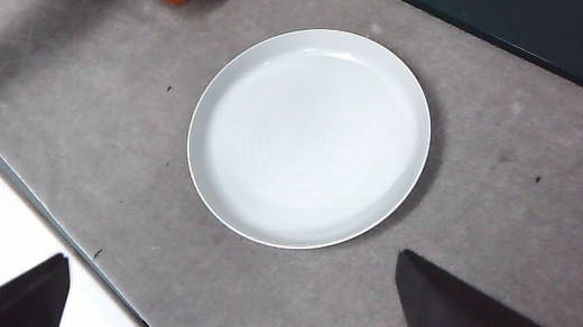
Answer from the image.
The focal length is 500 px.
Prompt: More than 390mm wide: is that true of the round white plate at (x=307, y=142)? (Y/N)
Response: N

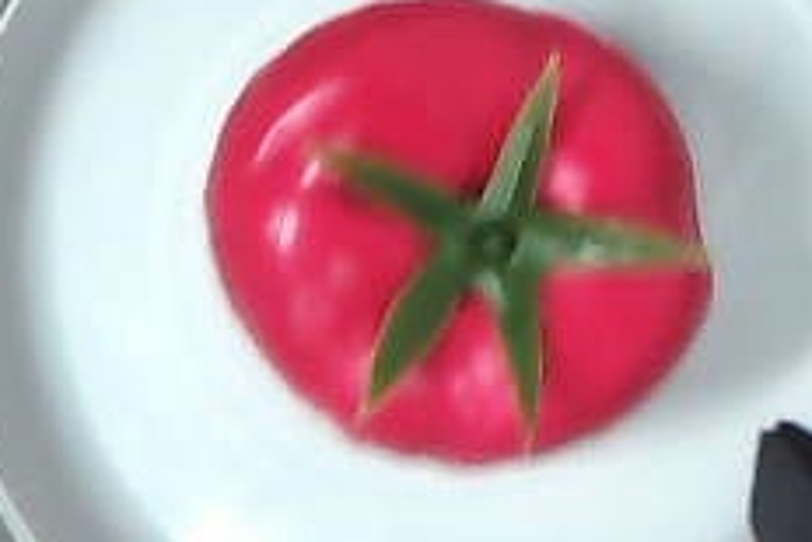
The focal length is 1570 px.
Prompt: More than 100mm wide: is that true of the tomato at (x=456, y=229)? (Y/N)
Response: N

